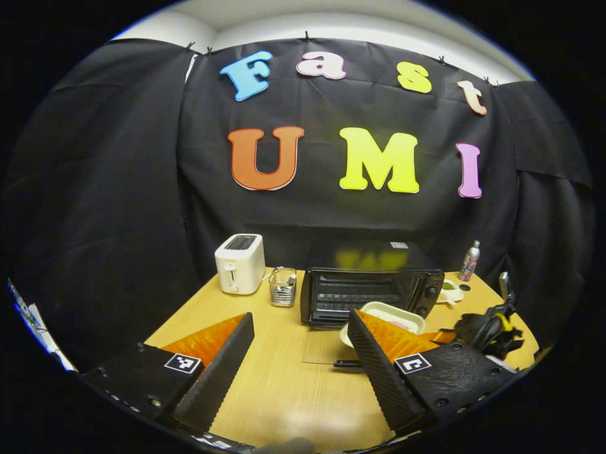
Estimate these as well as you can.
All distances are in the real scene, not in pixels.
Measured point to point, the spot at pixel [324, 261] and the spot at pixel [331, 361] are 26 cm apart.
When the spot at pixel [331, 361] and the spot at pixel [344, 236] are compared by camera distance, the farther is the spot at pixel [344, 236].
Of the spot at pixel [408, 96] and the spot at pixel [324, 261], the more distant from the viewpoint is the spot at pixel [408, 96].
